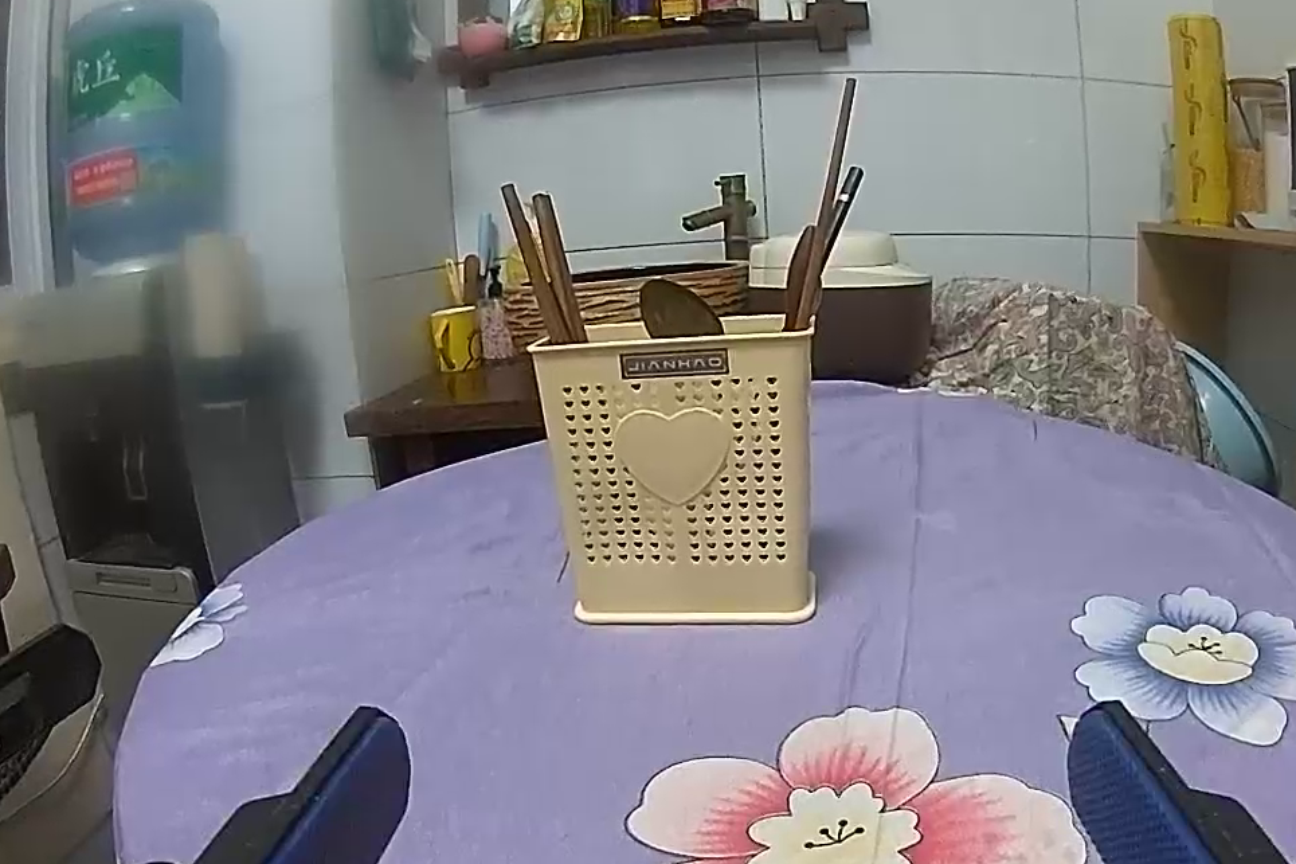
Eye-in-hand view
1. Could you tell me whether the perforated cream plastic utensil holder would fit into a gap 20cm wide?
Yes.
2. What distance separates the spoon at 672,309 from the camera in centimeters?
Around 42.3cm.
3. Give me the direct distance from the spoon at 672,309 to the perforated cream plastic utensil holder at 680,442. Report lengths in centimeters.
Around 7.2cm.
